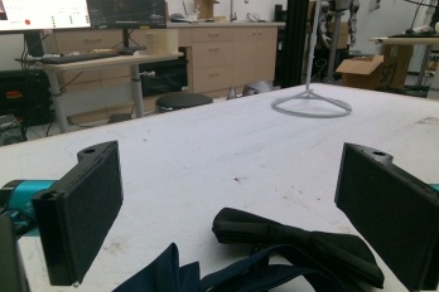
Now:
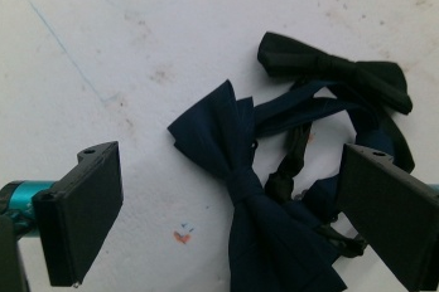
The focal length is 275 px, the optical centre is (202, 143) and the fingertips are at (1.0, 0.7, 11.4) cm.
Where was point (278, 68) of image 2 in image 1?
[227, 233]
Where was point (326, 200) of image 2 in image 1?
out of view
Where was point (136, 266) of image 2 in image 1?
out of view
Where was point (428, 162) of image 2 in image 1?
out of view
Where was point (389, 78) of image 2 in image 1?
[351, 249]
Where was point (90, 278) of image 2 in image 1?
out of view
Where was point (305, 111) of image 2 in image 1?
[260, 279]
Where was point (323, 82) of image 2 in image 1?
[275, 246]
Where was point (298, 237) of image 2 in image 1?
out of view
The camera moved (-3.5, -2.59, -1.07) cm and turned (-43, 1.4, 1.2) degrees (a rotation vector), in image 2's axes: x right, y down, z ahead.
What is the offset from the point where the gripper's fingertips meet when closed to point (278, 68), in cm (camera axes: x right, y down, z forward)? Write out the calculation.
Match in image 1: (227, 233)
Lens distortion: small
With the camera's turn undone = (227, 233) rotated by (43, -1.4, -1.2) degrees = (221, 15)
Disparity in x = 221 - 278 = -57 px
Pixels from centre = 221 - 202 = 19 px
Depth = (focal length * move right - pixels from centre * move ahead) / disparity = (275 * (-3.5) - 19 * (-1.07)) / (-57) = (-962.5 - (-20.33)) / (-57) = -942.17 / (-57) = 16.5 cm
Right of the camera = (x - centre x) * depth / focal length = (278 - 202) * 16.5 / 275 = 4.6 cm
Down from the camera = (y - centre y) * depth / focal length = (68 - 143) * 16.5 / 275 = -4.5 cm
From the fingertips = (right, down, depth) - fingertips = (4.6, -4.5, 16.5) - (1.0, 0.7, 11.4) = (3.6, -5.2, 5.1) cm
Between the fingers? no
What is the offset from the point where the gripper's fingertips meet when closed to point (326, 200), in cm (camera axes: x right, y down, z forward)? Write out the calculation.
Match in image 1: out of view, so can't triangulate
Depth ~ 13.2 cm
Right of the camera = (x - centre x) * depth / focal length = (326 - 202) * 13.2 / 275 = 6.0 cm
Down from the camera = (y - centre y) * depth / focal length = (200 - 143) * 13.2 / 275 = 2.7 cm
From the fingertips = (right, down, depth) - fingertips = (6.0, 2.7, 13.2) - (1.0, 0.7, 11.4) = (5.0, 2.0, 1.8) cm
Between the fingers? no
